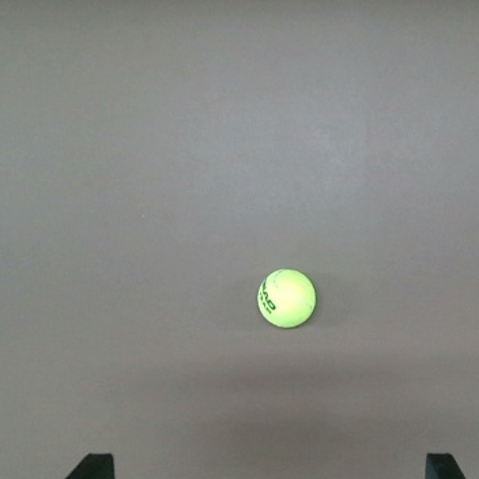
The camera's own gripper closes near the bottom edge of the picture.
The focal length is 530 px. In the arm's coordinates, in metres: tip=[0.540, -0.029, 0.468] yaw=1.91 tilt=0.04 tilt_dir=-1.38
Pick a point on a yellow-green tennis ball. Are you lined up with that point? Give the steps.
Yellow-green tennis ball: pixel (287, 294)
Where the gripper would land: (312, 285)
Gap right in the picture ≈ -0.027 m
Gap up in the picture ≈ -0.006 m
Picture right, in the arm's axes = (cos(yaw), sin(yaw)) = (cos(1.91), sin(1.91)) = (-0.333, 0.943)
Picture up, in the arm's axes = (-sin(yaw), cos(yaw)) = (-0.943, -0.333)
Move = gap right × picture right + gap up × picture up = -0.027 × (-0.333, 0.943) + (-0.006) × (-0.943, -0.333) = (0.015, -0.023) m
New position = tip + move = (0.540, -0.029) + (0.015, -0.023) = (0.555, -0.052) m
Distance to move = √(0.015² + (-0.023)²) = 0.027 m
Lined up (within 0.02 m)? 0.027 ≥ 0.02, so no
